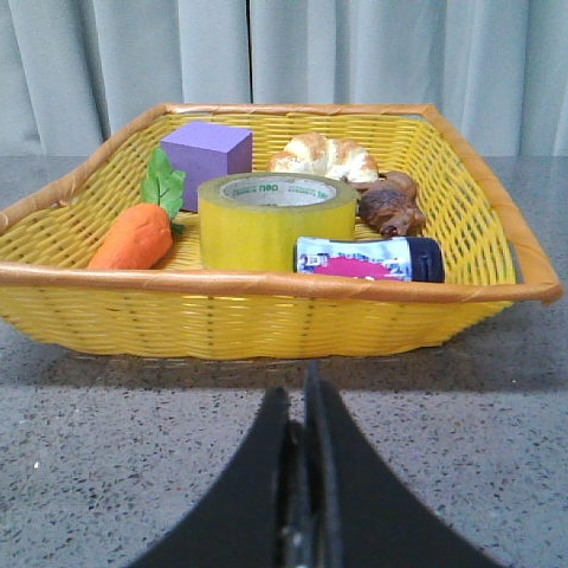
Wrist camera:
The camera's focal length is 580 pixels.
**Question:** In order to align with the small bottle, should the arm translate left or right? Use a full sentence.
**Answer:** Measured against the claw, the small bottle lies right.

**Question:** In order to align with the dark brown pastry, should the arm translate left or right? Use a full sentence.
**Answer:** Measured against the claw, the dark brown pastry lies right.

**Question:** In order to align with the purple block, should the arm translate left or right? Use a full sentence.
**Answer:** Measured against the claw, the purple block lies left.

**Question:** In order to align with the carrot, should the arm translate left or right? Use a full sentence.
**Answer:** Measured against the claw, the carrot lies left.

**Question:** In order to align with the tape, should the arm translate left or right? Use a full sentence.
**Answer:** Measured against the claw, the tape lies left.

